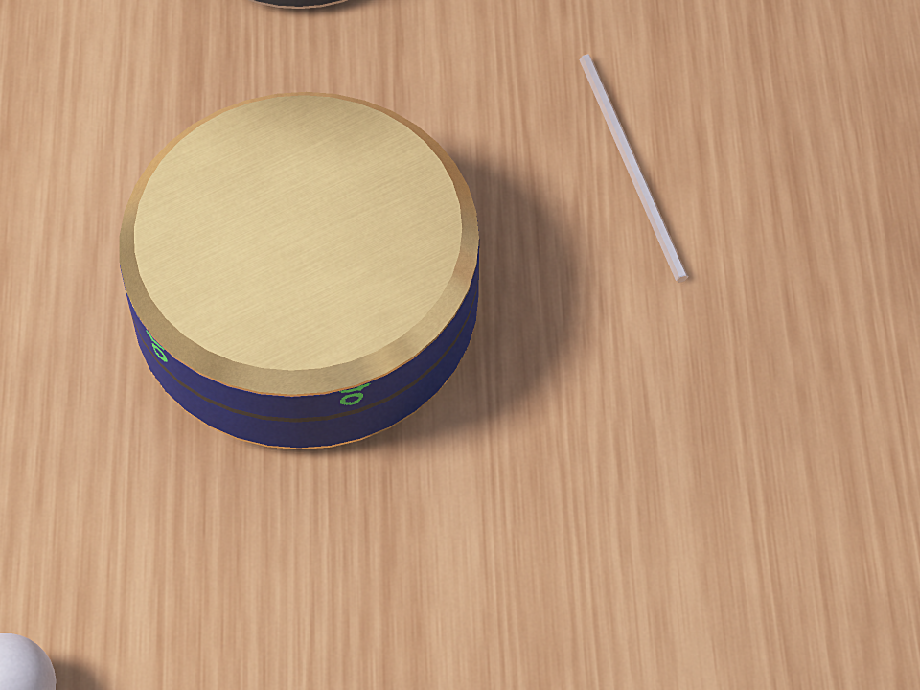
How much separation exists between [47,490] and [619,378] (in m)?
0.140

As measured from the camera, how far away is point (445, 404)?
53.9 cm

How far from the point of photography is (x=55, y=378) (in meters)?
0.542

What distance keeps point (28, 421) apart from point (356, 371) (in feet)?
0.286

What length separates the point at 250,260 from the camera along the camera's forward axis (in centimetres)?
51.8

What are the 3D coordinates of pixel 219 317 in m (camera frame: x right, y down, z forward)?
(-0.055, -0.006, 0.510)

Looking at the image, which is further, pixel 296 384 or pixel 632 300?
pixel 632 300

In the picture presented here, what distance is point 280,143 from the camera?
1.754ft

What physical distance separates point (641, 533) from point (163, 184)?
0.140 metres

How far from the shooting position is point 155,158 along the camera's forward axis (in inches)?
21.10

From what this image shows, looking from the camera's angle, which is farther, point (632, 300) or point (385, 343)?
point (632, 300)

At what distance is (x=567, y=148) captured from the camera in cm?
57.7

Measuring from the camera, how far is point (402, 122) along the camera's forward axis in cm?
53.9

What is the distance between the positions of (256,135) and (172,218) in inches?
1.20

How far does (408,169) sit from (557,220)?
0.169 ft

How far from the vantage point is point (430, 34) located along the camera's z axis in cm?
59.5

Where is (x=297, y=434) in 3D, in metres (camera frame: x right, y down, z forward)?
(-0.038, 0.021, 0.521)

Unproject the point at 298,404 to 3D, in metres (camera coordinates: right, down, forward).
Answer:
(-0.037, 0.014, 0.509)

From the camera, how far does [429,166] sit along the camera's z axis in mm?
531

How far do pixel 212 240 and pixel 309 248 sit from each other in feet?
0.075
